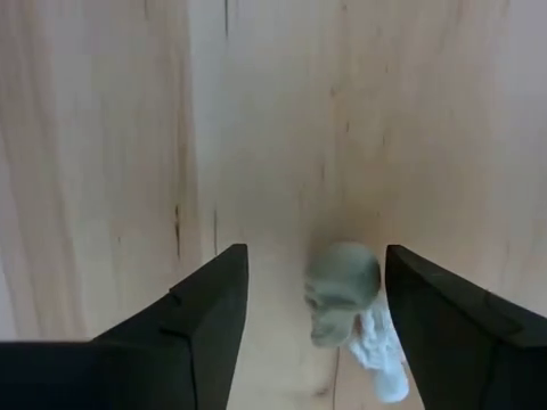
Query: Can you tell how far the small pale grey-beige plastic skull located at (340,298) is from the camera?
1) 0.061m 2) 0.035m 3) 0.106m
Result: 3
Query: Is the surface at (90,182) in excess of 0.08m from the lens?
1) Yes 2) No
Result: 1
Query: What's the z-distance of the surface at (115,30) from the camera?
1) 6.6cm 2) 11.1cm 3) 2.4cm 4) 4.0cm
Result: 2
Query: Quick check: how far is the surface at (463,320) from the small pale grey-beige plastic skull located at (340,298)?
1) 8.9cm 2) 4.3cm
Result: 2
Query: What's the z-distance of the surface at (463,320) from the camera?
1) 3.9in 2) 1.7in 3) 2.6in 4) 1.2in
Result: 3
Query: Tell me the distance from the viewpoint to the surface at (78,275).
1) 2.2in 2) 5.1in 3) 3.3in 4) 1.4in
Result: 2
